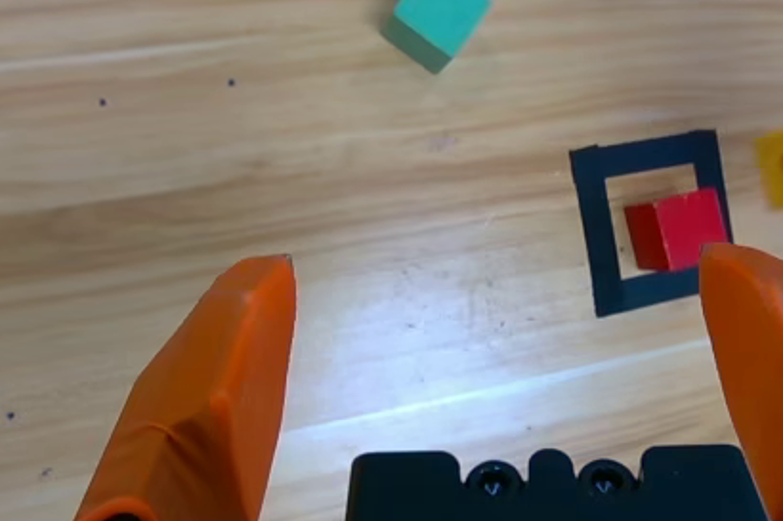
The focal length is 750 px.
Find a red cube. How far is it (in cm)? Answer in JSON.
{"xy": [673, 228], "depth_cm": 42.7}
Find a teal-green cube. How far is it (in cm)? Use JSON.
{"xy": [444, 8], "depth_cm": 39.8}
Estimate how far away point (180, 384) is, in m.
0.10
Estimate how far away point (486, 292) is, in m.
0.44
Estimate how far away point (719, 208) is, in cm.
43.5
